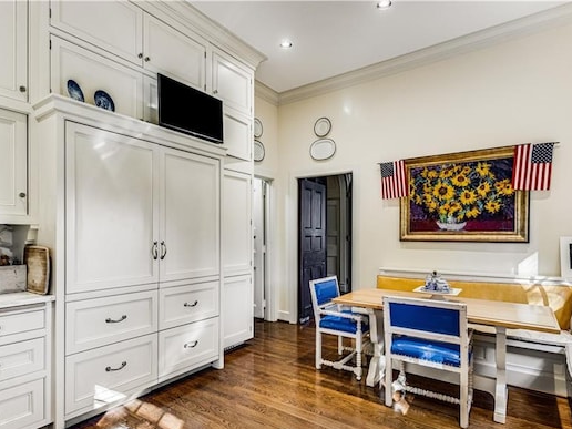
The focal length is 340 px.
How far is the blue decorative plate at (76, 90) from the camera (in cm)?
234.6
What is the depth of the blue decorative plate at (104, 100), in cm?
250.6
